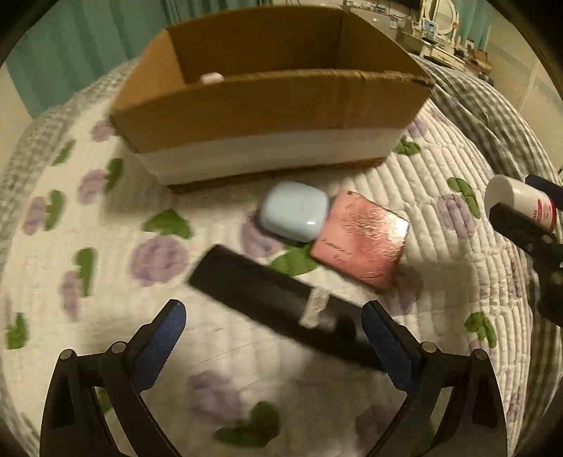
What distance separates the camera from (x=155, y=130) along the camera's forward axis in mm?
105

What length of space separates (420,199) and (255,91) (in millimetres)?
173

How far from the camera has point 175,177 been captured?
157 mm

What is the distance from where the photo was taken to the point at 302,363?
11.8 cm

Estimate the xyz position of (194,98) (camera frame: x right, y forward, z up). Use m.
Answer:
(-0.041, 0.091, 0.075)

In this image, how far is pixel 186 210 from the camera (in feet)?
0.580

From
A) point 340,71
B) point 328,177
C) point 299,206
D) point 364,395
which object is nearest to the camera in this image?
point 340,71

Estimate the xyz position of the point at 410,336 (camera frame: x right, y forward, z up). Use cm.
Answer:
(5.6, 7.0, -3.9)

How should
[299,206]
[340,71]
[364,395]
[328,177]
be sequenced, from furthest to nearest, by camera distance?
[328,177], [299,206], [364,395], [340,71]

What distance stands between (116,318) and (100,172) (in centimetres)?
16.6

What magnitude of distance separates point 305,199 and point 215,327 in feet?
0.372

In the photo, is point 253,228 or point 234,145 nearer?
point 234,145

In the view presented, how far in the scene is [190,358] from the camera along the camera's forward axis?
115 mm

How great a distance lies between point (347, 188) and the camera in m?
0.187

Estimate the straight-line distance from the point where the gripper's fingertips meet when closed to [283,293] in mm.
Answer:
7

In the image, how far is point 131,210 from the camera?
0.167m

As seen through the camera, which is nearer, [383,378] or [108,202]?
[383,378]

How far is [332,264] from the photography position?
0.158 metres

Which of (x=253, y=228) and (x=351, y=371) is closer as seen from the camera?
(x=351, y=371)

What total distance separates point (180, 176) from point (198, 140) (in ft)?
0.153

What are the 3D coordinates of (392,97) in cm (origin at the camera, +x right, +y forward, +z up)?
(7.6, 10.0, 9.1)

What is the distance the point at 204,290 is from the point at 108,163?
0.194 m

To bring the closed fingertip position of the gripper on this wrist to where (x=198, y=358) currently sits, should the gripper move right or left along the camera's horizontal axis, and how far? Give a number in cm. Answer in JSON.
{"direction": "left", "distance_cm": 4.7}

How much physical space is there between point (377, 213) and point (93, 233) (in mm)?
257

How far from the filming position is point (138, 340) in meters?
0.067

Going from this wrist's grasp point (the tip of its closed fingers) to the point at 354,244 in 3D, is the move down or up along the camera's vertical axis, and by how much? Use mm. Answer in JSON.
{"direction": "up", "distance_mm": 32}

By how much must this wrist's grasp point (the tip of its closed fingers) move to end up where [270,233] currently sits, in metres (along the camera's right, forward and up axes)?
(-0.002, 0.036, 0.040)
